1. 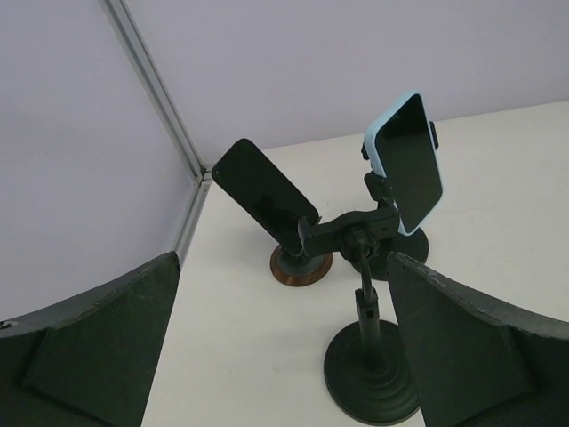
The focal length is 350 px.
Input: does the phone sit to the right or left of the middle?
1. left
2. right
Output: 2. right
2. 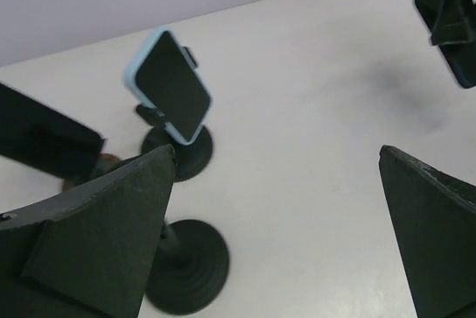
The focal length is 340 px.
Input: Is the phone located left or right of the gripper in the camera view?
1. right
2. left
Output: 2. left
